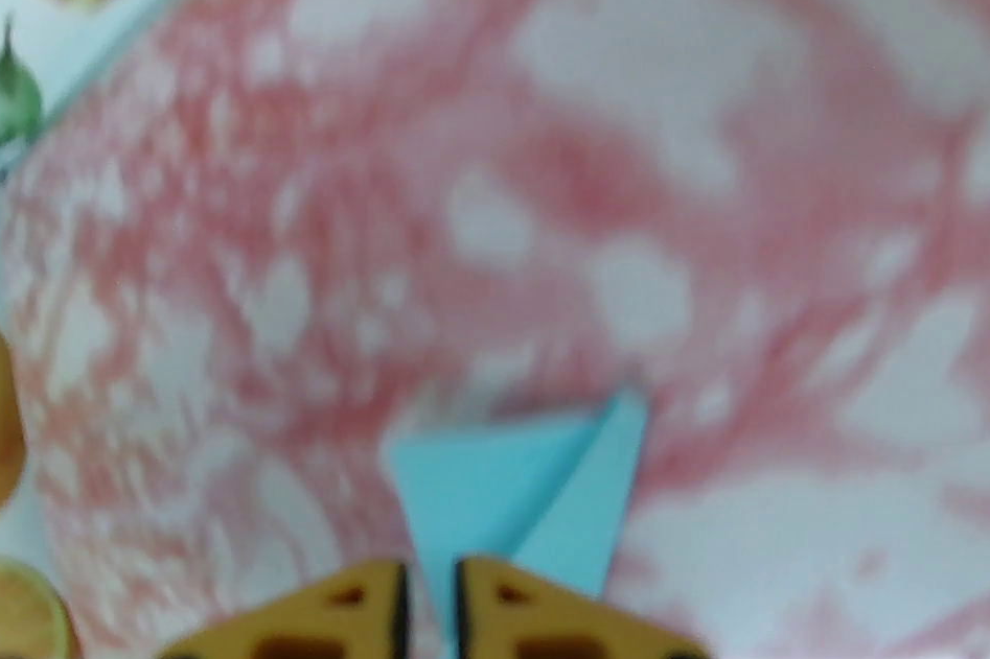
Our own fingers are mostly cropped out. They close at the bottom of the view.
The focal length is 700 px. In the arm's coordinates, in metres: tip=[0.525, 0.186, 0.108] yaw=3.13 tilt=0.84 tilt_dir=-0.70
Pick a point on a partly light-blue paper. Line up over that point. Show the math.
Partly light-blue paper: pixel (536, 493)
Spot straight below the gripper: (708, 444)
Offset right in the picture ≈ -0.051 m
Offset up in the picture ≈ -0.020 m
Picture right, in the arm's axes = (cos(yaw), sin(yaw)) = (cos(3.13), sin(3.13)) = (-1.000, 0.012)
Picture up, in the arm's axes = (-sin(yaw), cos(yaw)) = (-0.012, -1.000)
Move = offset right · picture right + offset up · picture up = -0.051 · (-1.000, 0.012) + (-0.020) · (-0.012, -1.000) = (0.051, 0.019) m
Goal = tip + move = (0.525, 0.186) + (0.051, 0.019) = (0.576, 0.205) m
Distance to move = √(0.051² + 0.019²) = 0.054 m
Lined up before the move (within 0.02 m)? 0.054 ≥ 0.02, so no
